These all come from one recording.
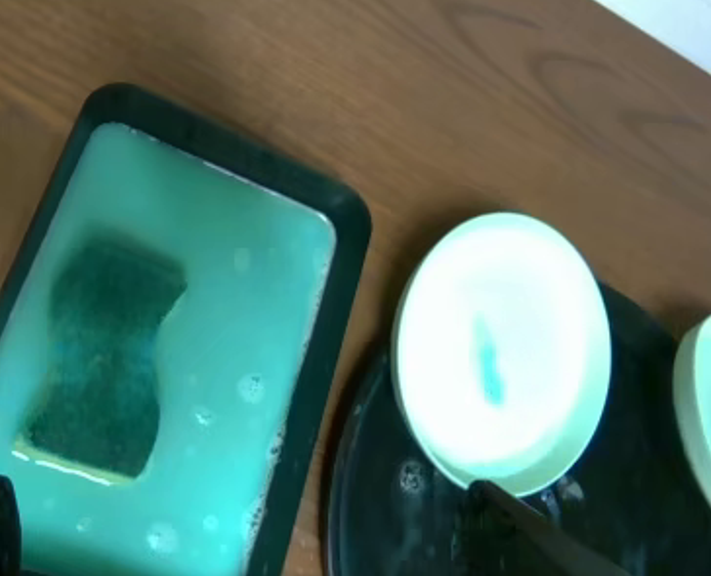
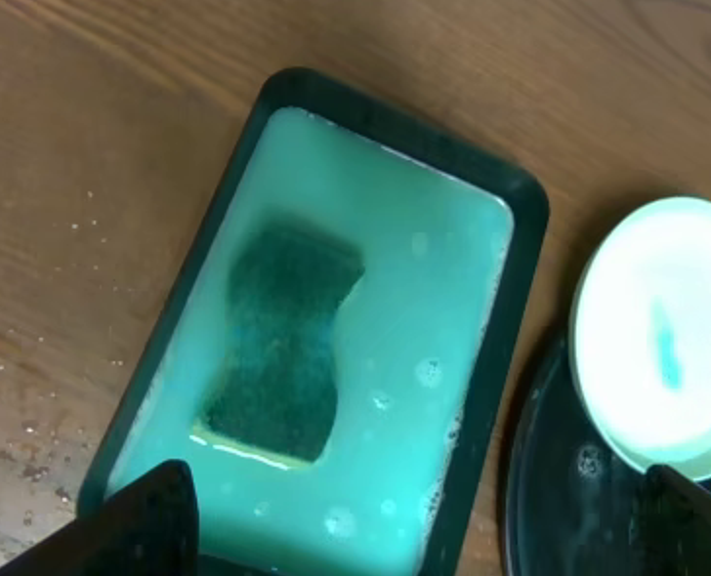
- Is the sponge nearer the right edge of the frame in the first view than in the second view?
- no
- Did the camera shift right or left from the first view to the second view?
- left
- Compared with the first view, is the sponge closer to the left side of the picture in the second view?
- no
